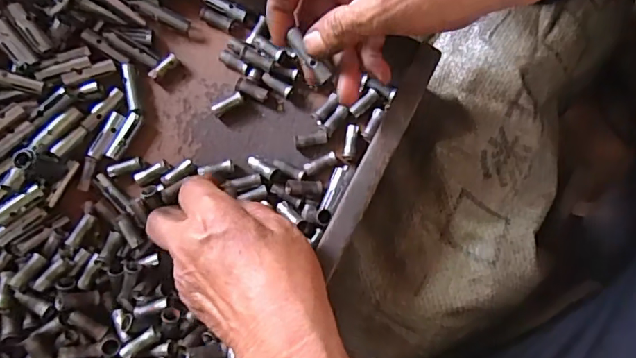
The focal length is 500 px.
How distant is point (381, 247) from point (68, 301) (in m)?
0.217

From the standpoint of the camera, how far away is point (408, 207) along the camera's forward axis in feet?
1.247

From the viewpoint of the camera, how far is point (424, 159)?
0.385 meters

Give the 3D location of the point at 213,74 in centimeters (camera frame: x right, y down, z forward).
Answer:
(-8.0, -8.1, 39.0)

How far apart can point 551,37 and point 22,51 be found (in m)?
0.383

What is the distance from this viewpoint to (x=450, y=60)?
38.4 centimetres

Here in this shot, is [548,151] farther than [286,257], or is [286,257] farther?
[548,151]

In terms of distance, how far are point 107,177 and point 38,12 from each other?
127 millimetres

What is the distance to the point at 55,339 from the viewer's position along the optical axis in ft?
1.089

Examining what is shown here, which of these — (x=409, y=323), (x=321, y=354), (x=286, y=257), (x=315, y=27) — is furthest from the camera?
(x=409, y=323)

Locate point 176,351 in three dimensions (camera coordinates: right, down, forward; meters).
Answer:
(-0.092, 0.113, 0.336)

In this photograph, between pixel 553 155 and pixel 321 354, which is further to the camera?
pixel 553 155

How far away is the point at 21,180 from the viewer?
345 mm

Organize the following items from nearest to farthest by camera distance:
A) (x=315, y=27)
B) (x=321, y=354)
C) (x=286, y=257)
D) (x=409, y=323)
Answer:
(x=321, y=354), (x=286, y=257), (x=315, y=27), (x=409, y=323)

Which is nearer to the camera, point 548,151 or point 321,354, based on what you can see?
point 321,354

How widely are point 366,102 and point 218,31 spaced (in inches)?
5.09

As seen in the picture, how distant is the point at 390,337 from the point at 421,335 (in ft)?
0.073

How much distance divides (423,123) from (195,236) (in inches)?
8.17

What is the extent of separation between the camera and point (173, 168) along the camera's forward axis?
373mm

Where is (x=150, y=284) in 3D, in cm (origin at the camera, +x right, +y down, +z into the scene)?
(-11.4, 7.1, 34.9)

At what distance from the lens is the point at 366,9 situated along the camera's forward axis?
265 mm

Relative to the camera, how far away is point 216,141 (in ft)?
1.252

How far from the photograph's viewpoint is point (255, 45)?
380 millimetres
